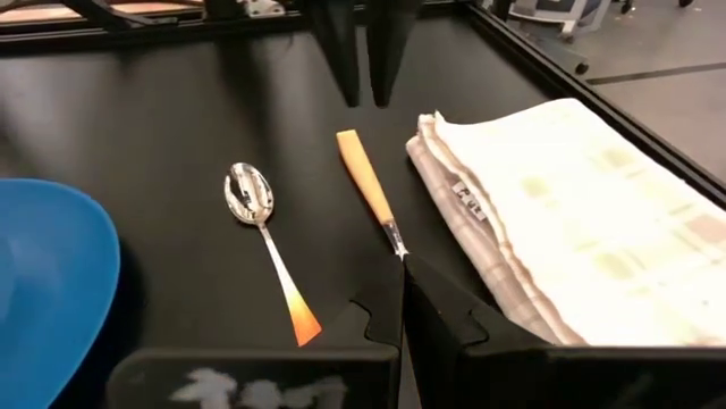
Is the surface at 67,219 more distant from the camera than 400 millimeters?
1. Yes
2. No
2. No
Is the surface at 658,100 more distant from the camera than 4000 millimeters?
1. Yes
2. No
2. No
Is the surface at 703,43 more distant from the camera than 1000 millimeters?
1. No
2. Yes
2. Yes
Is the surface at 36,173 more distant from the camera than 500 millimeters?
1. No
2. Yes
1. No
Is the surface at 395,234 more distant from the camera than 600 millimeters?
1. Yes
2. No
2. No
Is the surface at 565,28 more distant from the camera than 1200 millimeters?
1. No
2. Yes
2. Yes
